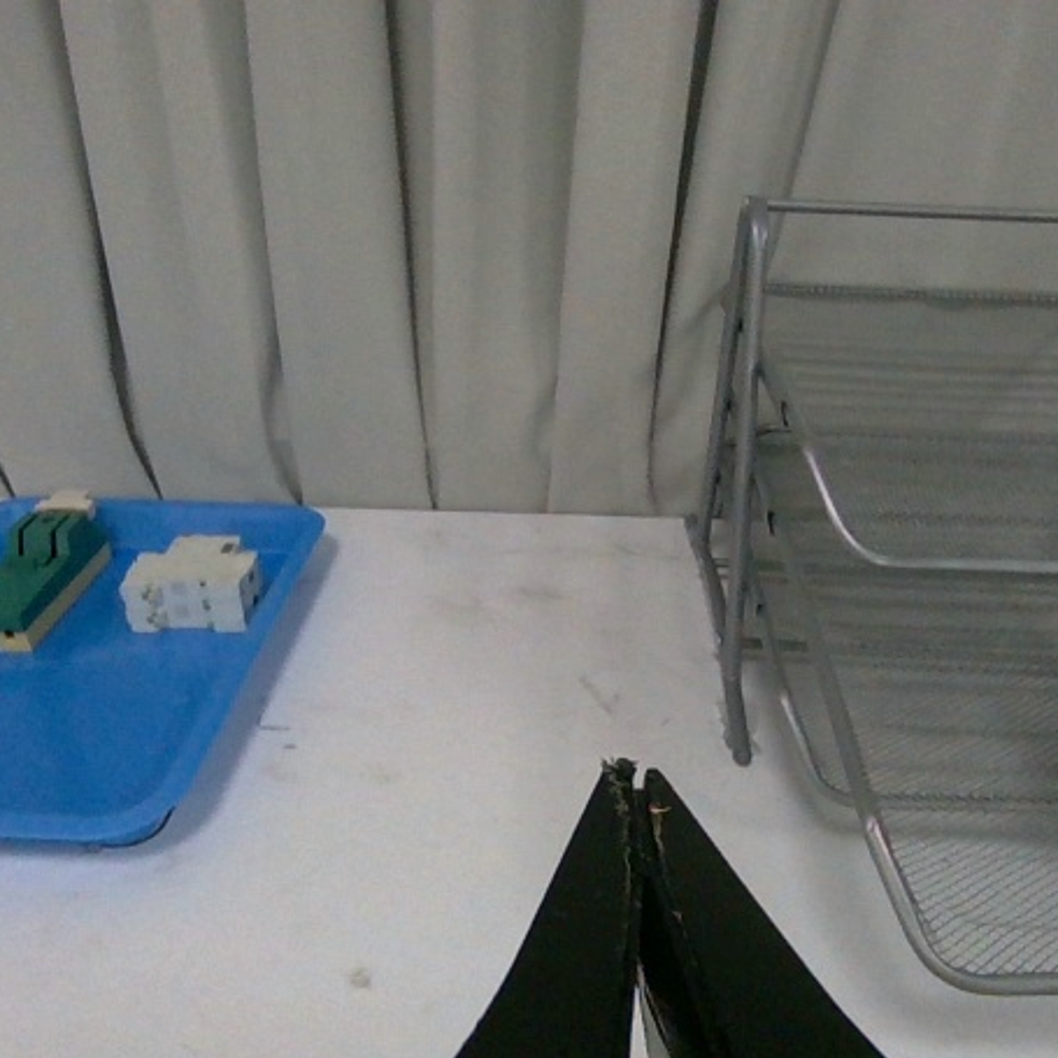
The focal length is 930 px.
[request] Set the gripper width for the white blocky component at (191, 587): how wide is it, in inches? Format: JSON
[reply] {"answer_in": 3.3}
[request] Say which is nearer to the lens: the rack at (747, 487) or the white blocky component at (191, 587). Format: JSON
[reply] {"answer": "rack"}
[request] What's the distance from my viewpoint to the green-topped beige block at (31, 582), in inches? Format: JSON
[reply] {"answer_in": 23.5}
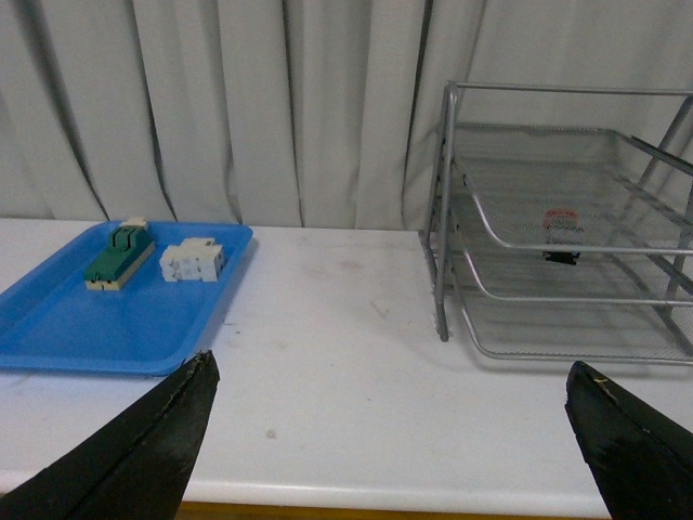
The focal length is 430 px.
[request] What's the distance from my viewpoint to the green-topped beige block at (116, 256), in inches? Format: JSON
[reply] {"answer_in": 24.1}
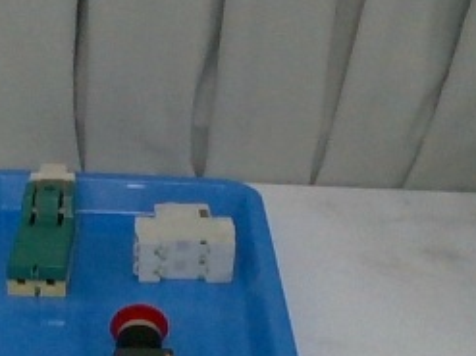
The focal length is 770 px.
[request] What's the distance from my viewpoint to the white component at (185, 245), in inches? Format: JSON
[reply] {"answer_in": 23.0}
